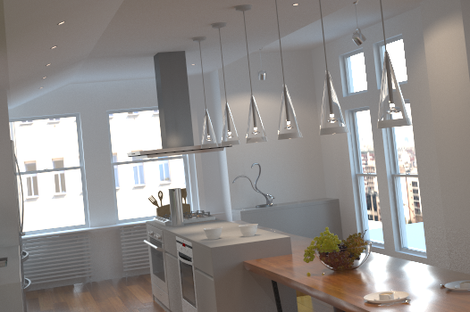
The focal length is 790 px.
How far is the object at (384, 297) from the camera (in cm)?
386.4
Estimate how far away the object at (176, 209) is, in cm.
746.8
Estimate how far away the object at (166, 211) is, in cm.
836.2
